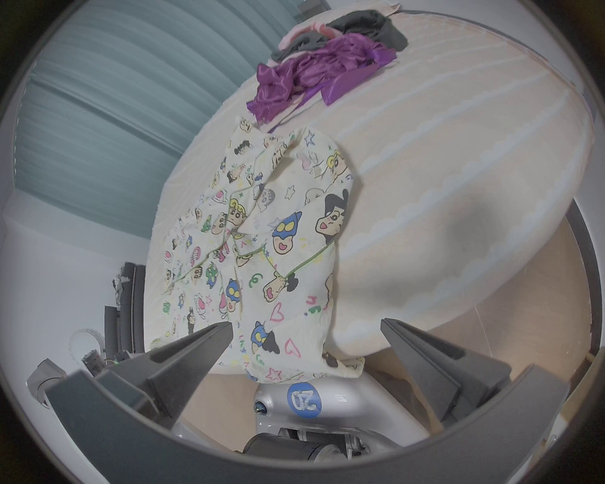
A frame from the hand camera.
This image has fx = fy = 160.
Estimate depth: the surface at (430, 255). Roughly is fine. 0.12 metres from the camera.
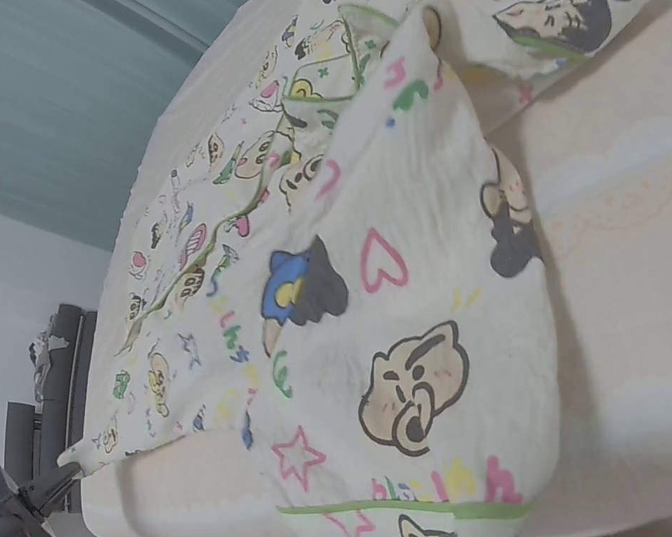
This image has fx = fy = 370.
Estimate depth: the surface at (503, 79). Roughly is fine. 0.13 metres from the camera.
